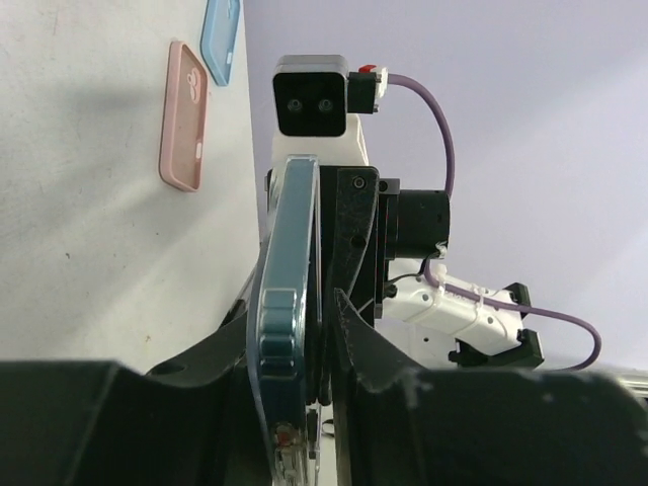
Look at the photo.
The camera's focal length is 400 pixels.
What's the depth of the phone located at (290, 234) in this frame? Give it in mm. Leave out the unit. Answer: 91
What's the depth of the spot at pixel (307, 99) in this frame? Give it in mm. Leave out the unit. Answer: 235
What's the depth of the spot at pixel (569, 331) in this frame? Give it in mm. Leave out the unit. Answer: 877
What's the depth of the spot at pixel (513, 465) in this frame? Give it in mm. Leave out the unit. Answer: 29
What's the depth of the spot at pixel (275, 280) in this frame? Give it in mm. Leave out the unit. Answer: 81
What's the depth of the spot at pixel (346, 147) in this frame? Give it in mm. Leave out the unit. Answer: 246
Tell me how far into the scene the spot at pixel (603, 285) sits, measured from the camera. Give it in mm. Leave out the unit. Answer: 831
